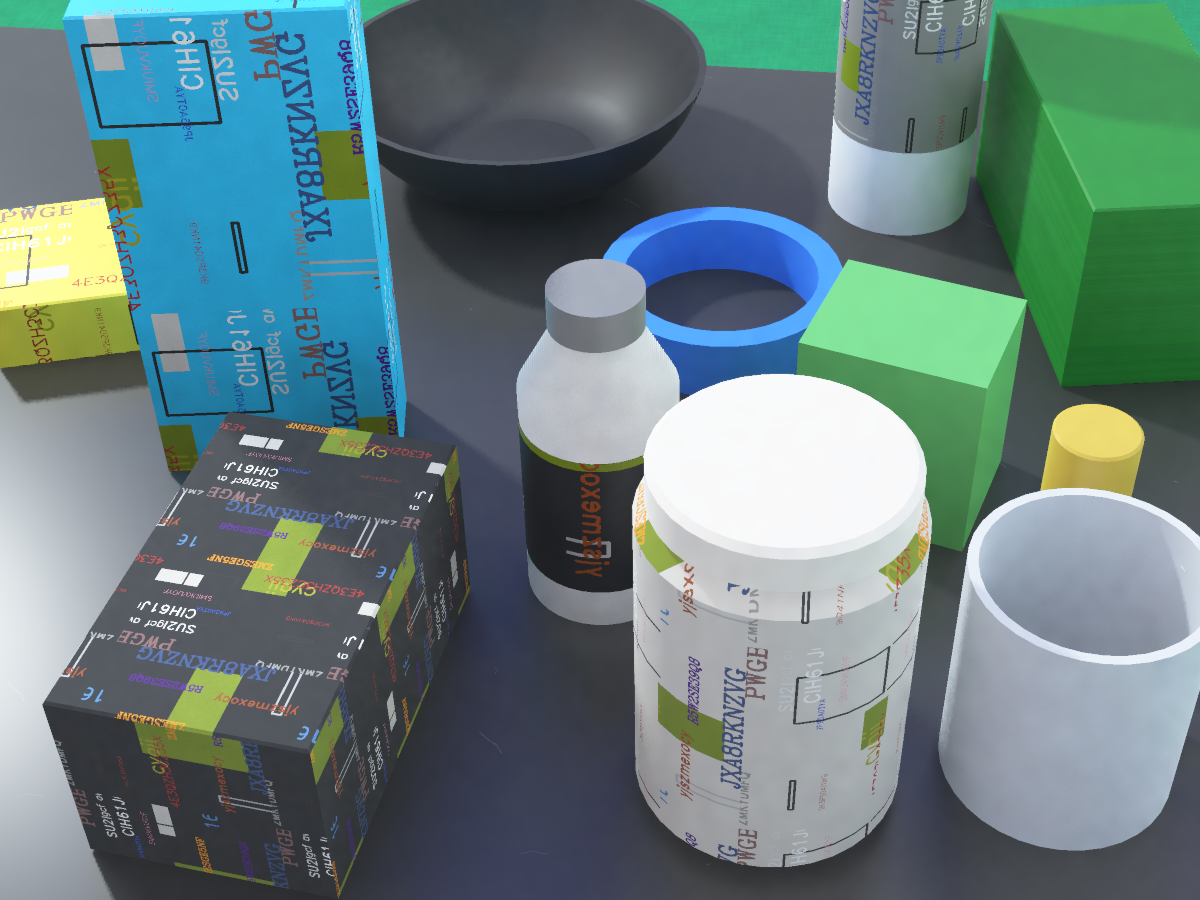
Does the point at (881, 614) appear deeper in the image than the box seen at (244, 209)?
=> Nope.
Taking depth into account, what's the distance between the box seen at (244, 209) and the block seen at (926, 374), in centimeters? Number only.
=> 22.6
Could you check if the point at (841, 801) is closer to the camera than 120cm?
=> Yep.
